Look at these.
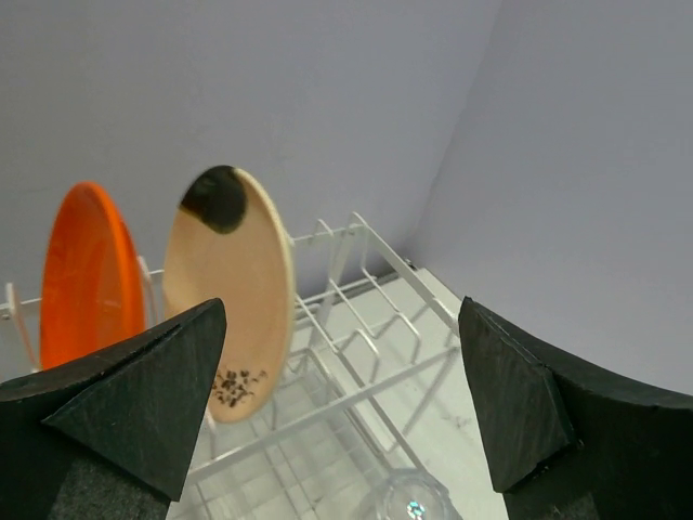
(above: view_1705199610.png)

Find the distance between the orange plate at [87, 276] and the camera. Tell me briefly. Roughly 248 mm.
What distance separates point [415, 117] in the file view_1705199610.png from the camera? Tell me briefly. 572 mm from the camera.
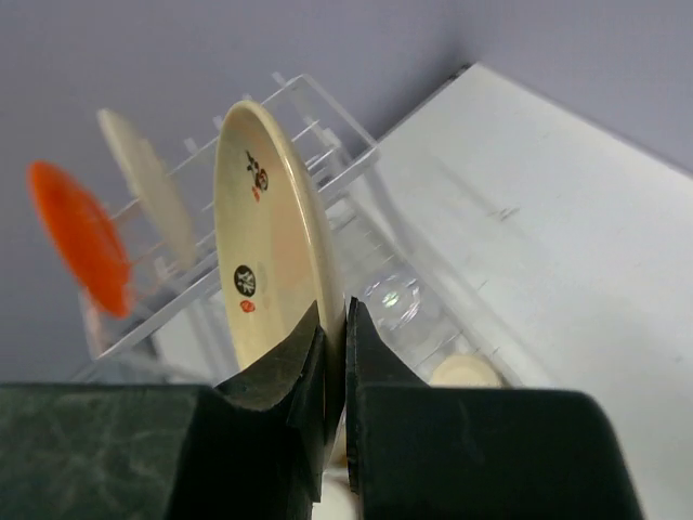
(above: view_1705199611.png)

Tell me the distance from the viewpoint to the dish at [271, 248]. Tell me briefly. Approximately 215 mm.
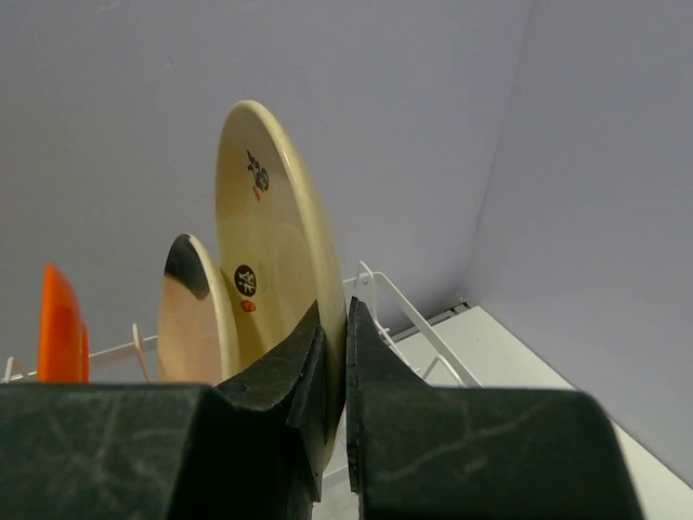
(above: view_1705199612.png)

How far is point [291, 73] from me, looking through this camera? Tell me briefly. Somewhere near 384 mm.
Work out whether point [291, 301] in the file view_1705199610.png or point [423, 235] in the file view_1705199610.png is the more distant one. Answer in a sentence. That's point [423, 235] in the file view_1705199610.png.
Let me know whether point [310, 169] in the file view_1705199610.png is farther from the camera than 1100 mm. no
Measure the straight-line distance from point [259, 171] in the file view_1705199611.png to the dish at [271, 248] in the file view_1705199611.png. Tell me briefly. approx 40 mm
